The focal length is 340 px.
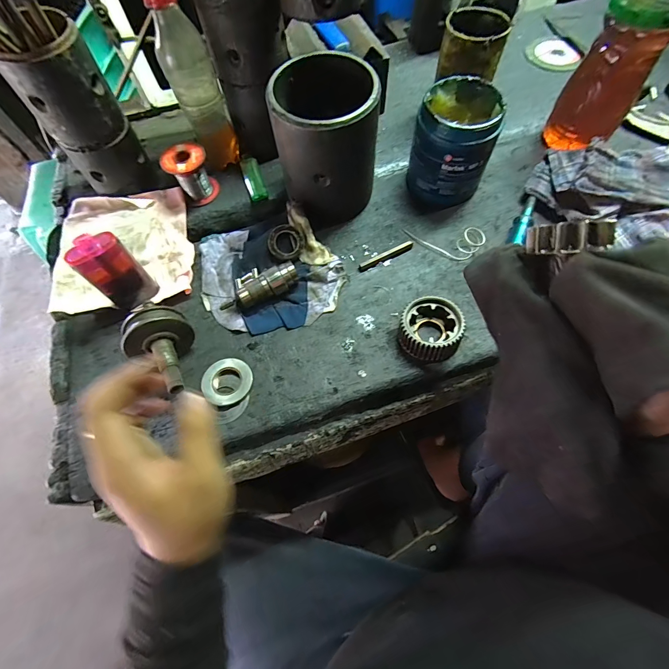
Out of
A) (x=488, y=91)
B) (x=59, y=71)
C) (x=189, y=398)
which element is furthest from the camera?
(x=488, y=91)

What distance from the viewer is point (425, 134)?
0.37m

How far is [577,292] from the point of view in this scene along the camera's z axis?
169 mm

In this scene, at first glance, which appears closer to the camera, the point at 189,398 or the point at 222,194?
the point at 189,398

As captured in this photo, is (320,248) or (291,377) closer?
(291,377)

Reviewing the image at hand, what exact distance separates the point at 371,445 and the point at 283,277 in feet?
2.63

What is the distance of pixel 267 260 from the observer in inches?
15.61

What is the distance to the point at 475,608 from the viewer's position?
253 millimetres

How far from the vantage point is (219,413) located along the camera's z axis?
335mm

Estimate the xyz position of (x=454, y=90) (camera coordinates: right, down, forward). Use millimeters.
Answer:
(135, -274, 381)

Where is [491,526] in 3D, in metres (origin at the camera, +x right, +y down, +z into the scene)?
(0.171, 0.208, 0.368)

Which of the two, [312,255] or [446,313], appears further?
[312,255]

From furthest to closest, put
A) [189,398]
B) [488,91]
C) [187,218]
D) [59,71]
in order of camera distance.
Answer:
[187,218], [488,91], [59,71], [189,398]

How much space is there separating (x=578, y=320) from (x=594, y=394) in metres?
0.04

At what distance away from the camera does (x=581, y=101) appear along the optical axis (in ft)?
1.34

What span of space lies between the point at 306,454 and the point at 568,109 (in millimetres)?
529

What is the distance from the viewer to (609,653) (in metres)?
0.19

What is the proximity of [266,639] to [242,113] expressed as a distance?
0.62 m

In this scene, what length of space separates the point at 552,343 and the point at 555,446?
6.1 centimetres

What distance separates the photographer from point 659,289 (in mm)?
156

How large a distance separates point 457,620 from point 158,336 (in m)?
0.34

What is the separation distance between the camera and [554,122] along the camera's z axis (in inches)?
17.67

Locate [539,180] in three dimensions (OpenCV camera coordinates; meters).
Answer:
(0.255, -0.191, 0.422)
